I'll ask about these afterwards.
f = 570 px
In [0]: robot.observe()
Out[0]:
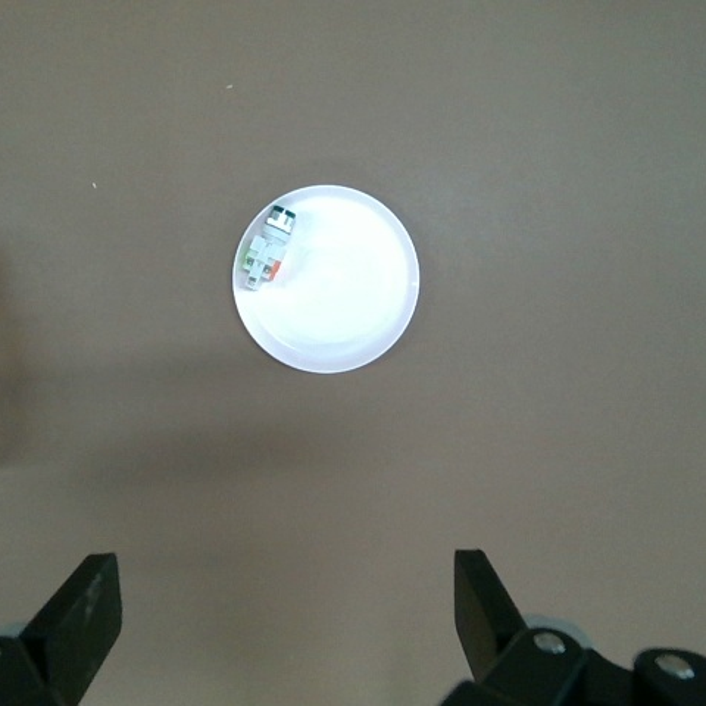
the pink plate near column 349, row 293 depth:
58cm
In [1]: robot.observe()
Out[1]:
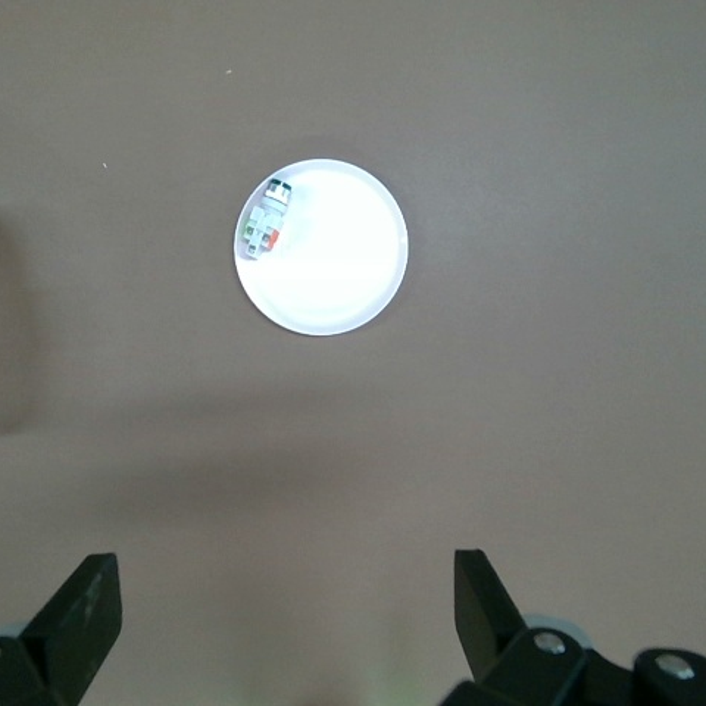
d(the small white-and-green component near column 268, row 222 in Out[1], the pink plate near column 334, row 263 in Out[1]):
9cm
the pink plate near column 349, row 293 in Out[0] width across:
18cm
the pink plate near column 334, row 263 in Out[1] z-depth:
62cm
